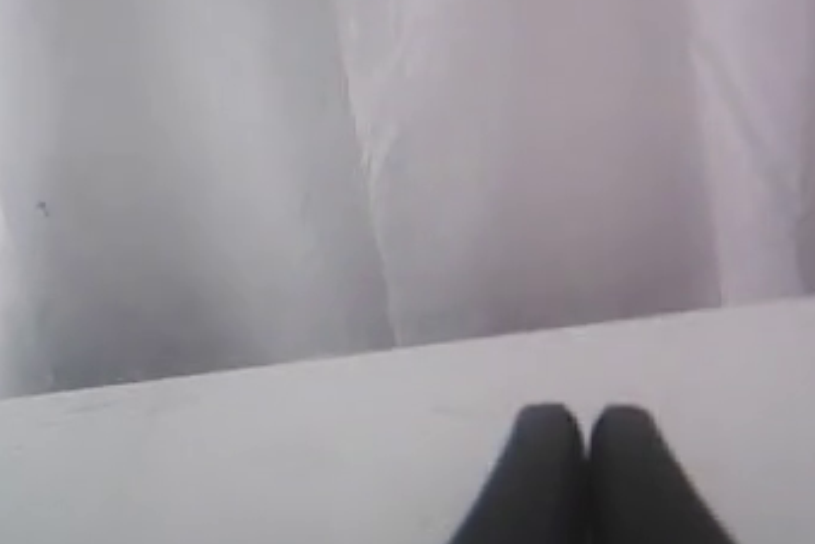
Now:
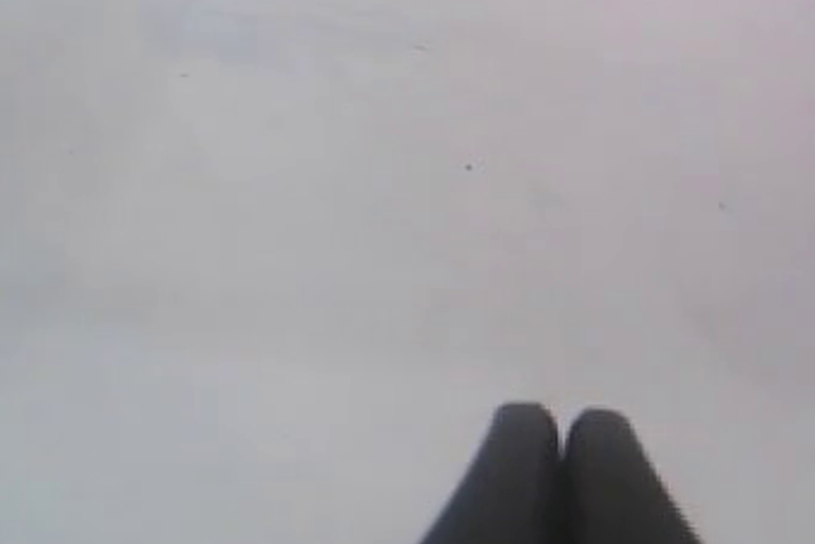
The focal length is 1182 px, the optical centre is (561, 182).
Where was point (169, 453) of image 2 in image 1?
out of view
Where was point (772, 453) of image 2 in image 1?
out of view
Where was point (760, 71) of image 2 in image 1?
out of view
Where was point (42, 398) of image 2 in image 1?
out of view
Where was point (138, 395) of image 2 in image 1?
out of view
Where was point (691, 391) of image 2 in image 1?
out of view
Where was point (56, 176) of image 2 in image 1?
out of view
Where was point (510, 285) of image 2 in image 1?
out of view
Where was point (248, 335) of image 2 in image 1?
out of view
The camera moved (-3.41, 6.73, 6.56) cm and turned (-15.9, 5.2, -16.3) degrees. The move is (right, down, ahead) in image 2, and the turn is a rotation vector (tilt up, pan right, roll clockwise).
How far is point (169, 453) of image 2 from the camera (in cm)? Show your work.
In image 1: out of view, so can't triangulate
Depth by eye ≈ 26.9 cm
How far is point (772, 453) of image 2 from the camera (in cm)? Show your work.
In image 1: out of view, so can't triangulate
Depth by eye ≈ 30.7 cm
